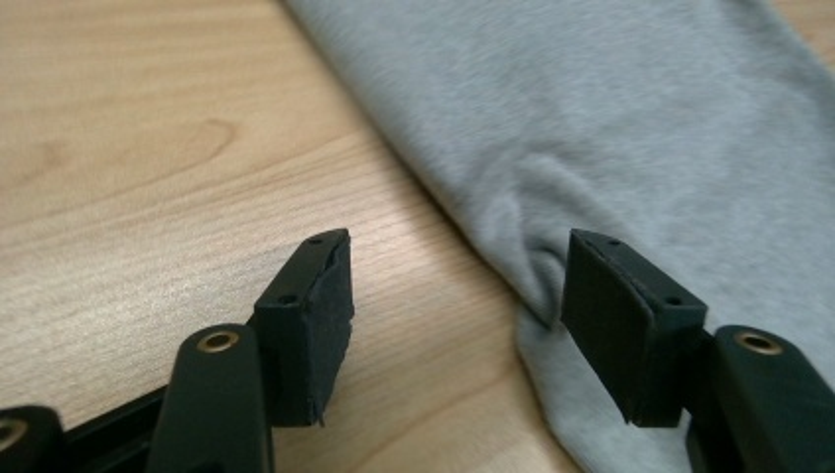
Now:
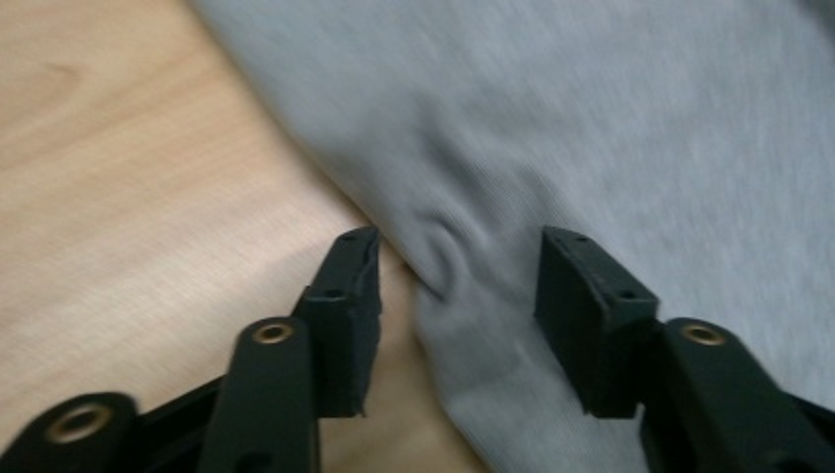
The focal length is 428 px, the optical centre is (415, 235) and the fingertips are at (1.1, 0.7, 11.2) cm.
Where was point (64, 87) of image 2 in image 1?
[220, 141]
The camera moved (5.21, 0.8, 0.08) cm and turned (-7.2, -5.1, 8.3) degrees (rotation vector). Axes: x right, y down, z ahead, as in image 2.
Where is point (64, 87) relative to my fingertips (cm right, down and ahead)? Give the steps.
In image 1: (220, 141)
Lens distortion: small
Without the rotation = (220, 141) rotated by (7.2, 5.1, -8.3) degrees = (244, 114)
Parallax in x = 244 − 64 = 180 px
Pixels from centre = 244 − 415 = -171 px
Depth = (focal length × move right − pixels from centre × move ahead) ÷ parallax = (428 × 5.21 − (-171) × 0.08) ÷ 180 = (2229.88 − (-13.68)) ÷ 180 = 2243.56 ÷ 180 = 12.5 cm
Right of the camera = (x − centre x) × depth ÷ focal length = (64 − 415) × 12.5 ÷ 428 = -10.3 cm
Down from the camera = (y − centre y) × depth ÷ focal length = (87 − 235) × 12.5 ÷ 428 = -4.3 cm
From the fingertips = (right, down, depth) − fingertips = (-10.3, -4.3, 12.5) − (1.1, 0.7, 11.2) = (-11.4, -5.0, 1.3) cm
Between the fingers? no
